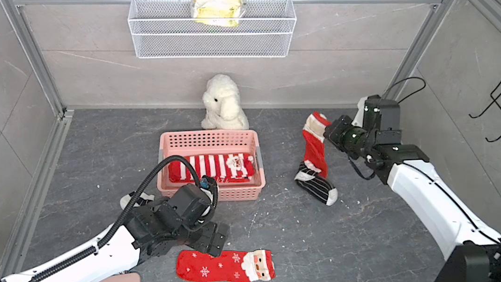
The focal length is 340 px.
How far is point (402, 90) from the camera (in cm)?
118.1
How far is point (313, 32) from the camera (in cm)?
103.7
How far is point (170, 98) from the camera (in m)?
1.275
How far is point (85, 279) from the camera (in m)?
0.476
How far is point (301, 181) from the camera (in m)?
0.974
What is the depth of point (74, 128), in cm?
118.2
